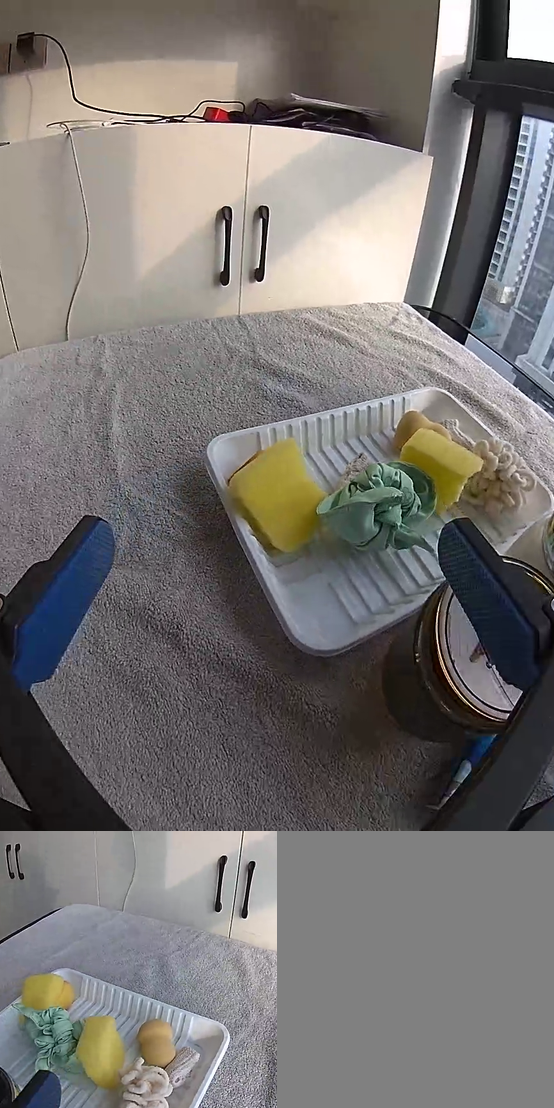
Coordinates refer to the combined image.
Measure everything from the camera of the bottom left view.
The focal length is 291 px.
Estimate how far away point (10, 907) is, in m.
0.981
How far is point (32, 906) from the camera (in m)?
0.916
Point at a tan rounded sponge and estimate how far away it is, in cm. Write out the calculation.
Position in the image: (157, 1042)
Edge pixels: (139, 1047), (172, 1041)
Size in pixels = sqrt((172 - 139)**2 + (1047 - 1041)**2) = 34 px
Physical size ~ 3.8 cm
Depth = focal length * physical size / size in pixels = 291 * 3.8 / 34 = 32.5 cm
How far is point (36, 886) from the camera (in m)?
0.853
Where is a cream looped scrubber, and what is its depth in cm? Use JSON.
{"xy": [143, 1103], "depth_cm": 23.6}
